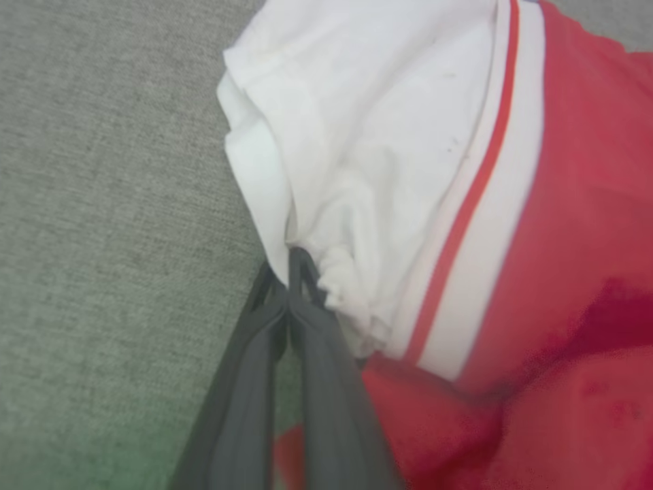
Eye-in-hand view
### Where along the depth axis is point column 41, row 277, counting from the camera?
3.4 in

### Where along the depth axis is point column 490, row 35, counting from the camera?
5.1 in

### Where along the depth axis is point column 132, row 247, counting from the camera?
3.6 in

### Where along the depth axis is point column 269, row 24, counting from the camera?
4.3 in

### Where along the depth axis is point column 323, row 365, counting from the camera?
2.6 in

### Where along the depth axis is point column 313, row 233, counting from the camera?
4.0 in

